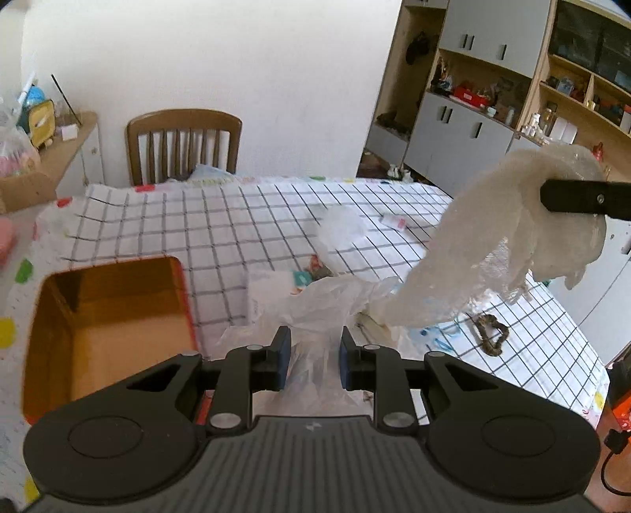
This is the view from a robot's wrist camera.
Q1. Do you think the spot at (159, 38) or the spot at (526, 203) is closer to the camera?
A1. the spot at (526, 203)

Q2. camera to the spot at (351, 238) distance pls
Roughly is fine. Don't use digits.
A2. fifty-one centimetres

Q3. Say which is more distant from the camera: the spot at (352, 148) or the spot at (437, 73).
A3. the spot at (437, 73)

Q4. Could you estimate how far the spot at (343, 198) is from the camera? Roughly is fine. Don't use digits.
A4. sixty-two centimetres

